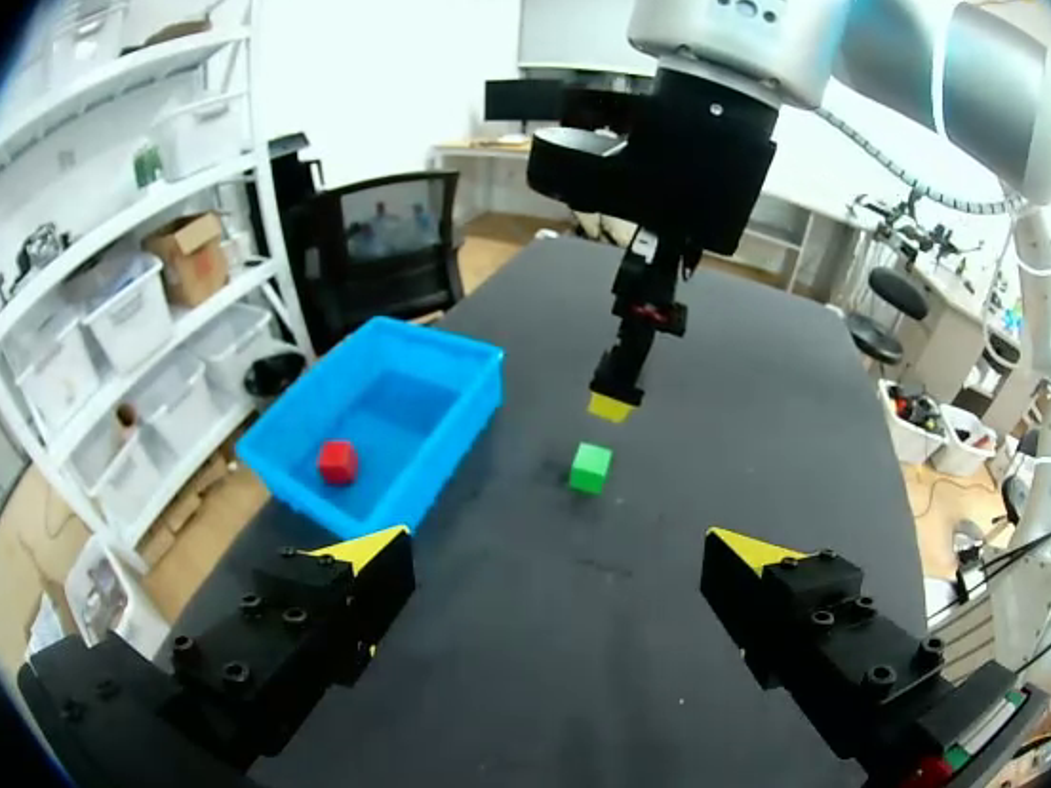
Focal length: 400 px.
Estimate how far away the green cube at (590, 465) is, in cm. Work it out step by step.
Actual size ≈ 4.3 cm
Endpoints: (583, 492), (596, 446)
Size in pixels = √((596 − 583)² + (492 − 446)²) = 48 px
Distance from the camera = focal length × actual size ÷ size in pixels = 400 × 4.3 ÷ 48 = 35.8 cm
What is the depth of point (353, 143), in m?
1.689
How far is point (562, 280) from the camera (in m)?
0.684
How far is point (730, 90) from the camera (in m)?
0.120
